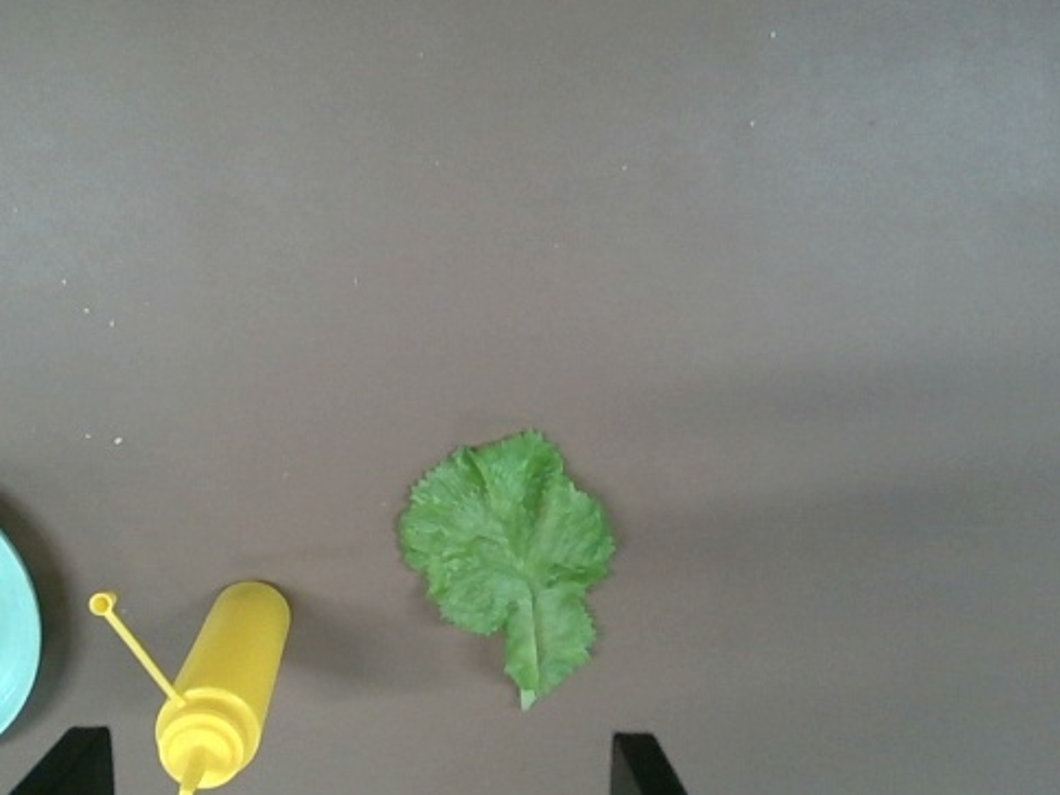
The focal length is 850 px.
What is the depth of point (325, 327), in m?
0.485
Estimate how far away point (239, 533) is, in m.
0.511
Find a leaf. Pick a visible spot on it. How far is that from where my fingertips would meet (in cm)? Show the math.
Where the fingertips would meet: pixel (370, 752), depth ~ 16.4 cm
Leaf: pixel (511, 544), depth ~ 49.8 cm
Forward = object depth - fingertip depth = 49.8 - 16.4 = 33.4 cm
Right of the fingertips ~ 6.1 cm
Down from the fingertips ~ -0.1 cm
Total distance = sqrt(forward**2 + right**2 + down**2) = sqrt(33.4**2 + 6.1**2 + (-0.1)**2) = 34.0 cm
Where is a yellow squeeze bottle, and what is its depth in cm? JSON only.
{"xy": [209, 726], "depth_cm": 37.2}
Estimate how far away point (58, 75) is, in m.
0.458
